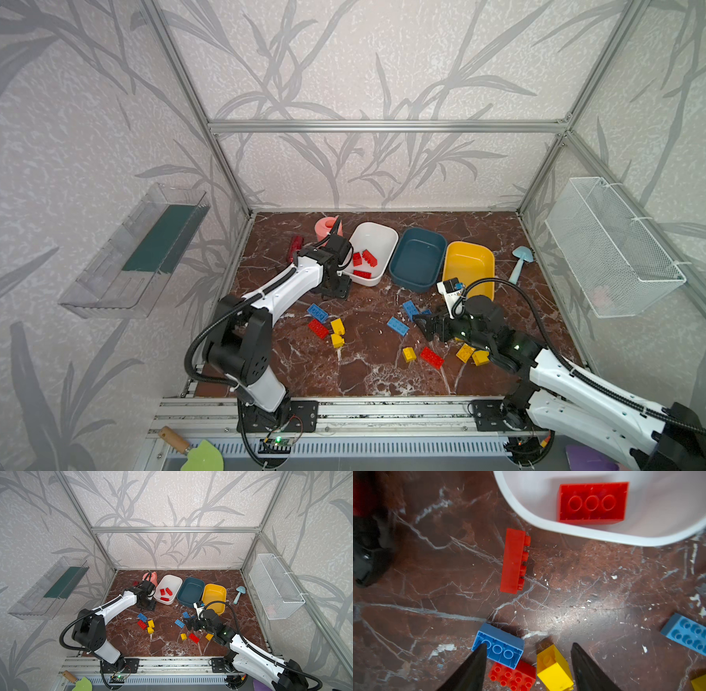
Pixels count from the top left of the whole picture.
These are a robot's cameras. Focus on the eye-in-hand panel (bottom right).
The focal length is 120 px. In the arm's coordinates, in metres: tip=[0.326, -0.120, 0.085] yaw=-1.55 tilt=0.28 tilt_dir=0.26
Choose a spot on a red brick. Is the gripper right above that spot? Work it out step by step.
Red brick: pixel (513, 560)
Spot straight below the gripper: (531, 607)
Gap right in the image ≈ -0.018 m
Gap up in the image ≈ 0.062 m
Image right, in the arm's axes = (cos(yaw), sin(yaw)) = (cos(-1.55), sin(-1.55)) = (0.021, -1.000)
Image up, in the arm's axes = (-sin(yaw), cos(yaw)) = (1.000, 0.021)
Move = gap right × image right + gap up × image up = -0.018 × (0.021, -1.000) + 0.062 × (1.000, 0.021) = (0.062, 0.019) m
Target = tip + move = (0.326, -0.120) + (0.062, 0.019) = (0.388, -0.101) m
Distance to move = √(0.062² + 0.019²) = 0.065 m
Lined up (within 0.02 m)? 0.065 ≥ 0.02, so no
